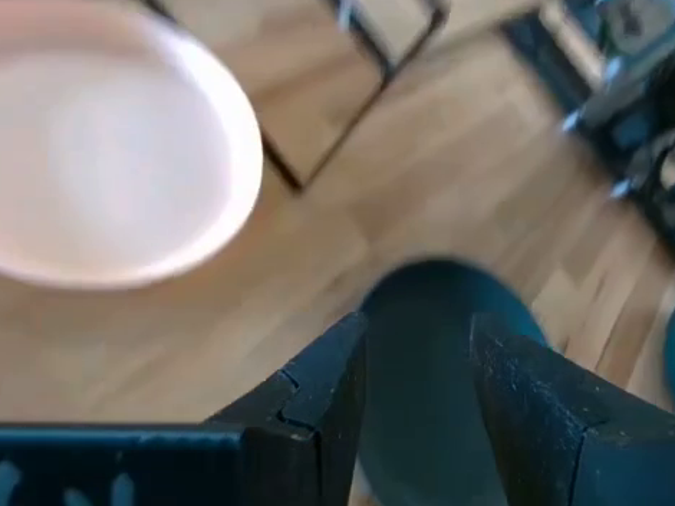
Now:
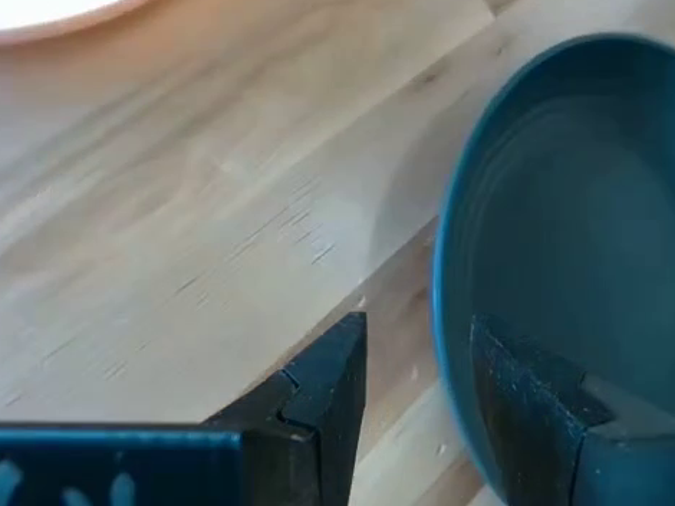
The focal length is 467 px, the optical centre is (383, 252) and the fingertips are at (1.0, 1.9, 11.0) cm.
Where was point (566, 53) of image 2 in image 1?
[405, 269]
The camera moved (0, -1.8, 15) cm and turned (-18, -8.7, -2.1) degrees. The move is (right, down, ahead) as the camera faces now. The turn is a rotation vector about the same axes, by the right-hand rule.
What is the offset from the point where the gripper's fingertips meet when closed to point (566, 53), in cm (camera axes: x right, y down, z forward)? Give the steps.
Match in image 1: (405, 269)
Lens distortion: small
With the camera's turn undone = (405, 269) rotated by (18, 8.7, 2.1) degrees = (482, 120)
Shift in x = 482 − 566 = -84 px
Pixels from centre = 482 − 383 = 99 px
Depth = (focal length × move right − pixels from centre × move ahead) / shift = (467 × 0 − 99 × 15) / (-84) = (0 − 1485) / (-84) = -1485 / (-84) = 17.7 cm
Right of the camera = (x − centre x) × depth / focal length = (566 − 383) × 17.7 / 467 = 6.9 cm
Down from the camera = (y − centre y) × depth / focal length = (53 − 252) × 17.7 / 467 = -7.5 cm
Offset = (right, down, depth) − fingertips = (6.9, -7.5, 17.7) − (1.0, 1.9, 11.0) = (5.9, -9.4, 6.7) cm
Would closing now pinch that exact spot? no
